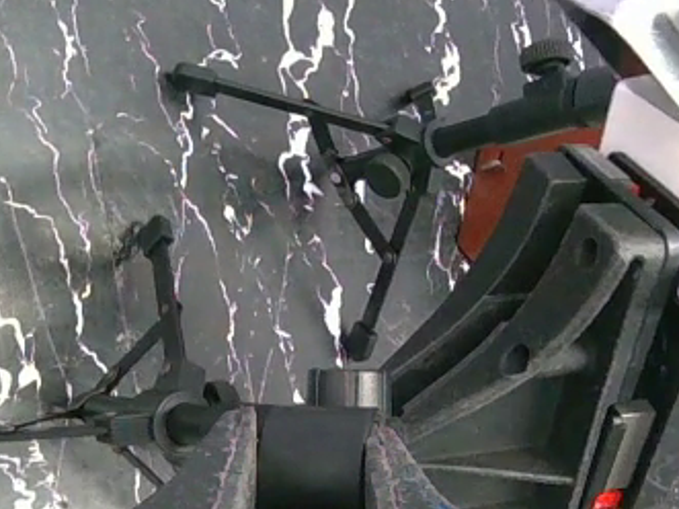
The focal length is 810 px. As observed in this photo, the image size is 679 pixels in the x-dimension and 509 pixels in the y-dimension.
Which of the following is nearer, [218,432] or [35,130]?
[218,432]

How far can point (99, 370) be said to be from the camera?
359 mm

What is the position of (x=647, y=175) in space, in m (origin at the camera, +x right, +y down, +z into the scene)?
(0.077, -0.019, 0.205)

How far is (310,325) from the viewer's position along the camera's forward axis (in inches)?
17.39

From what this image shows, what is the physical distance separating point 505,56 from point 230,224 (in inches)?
10.64

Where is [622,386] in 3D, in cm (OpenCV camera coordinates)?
(7.1, 3.3, 20.2)

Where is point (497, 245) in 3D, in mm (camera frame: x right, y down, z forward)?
(45, -2, 231)

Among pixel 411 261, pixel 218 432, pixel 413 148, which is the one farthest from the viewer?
pixel 411 261

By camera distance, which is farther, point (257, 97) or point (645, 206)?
point (257, 97)

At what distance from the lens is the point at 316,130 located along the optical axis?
41.8 centimetres

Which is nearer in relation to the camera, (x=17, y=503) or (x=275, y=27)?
(x=17, y=503)

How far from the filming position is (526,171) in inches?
8.89

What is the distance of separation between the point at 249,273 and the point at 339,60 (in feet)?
0.468

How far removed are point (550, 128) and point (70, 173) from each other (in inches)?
8.27

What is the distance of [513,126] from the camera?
0.356m

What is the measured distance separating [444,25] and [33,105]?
286 mm

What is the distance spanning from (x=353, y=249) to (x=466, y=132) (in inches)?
4.64

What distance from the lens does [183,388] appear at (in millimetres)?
284

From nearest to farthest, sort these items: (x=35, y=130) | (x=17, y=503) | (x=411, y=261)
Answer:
(x=17, y=503) < (x=35, y=130) < (x=411, y=261)

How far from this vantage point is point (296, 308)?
437 millimetres

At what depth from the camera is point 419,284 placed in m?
0.502

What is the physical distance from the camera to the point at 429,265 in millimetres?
509

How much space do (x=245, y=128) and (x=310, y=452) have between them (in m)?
0.316
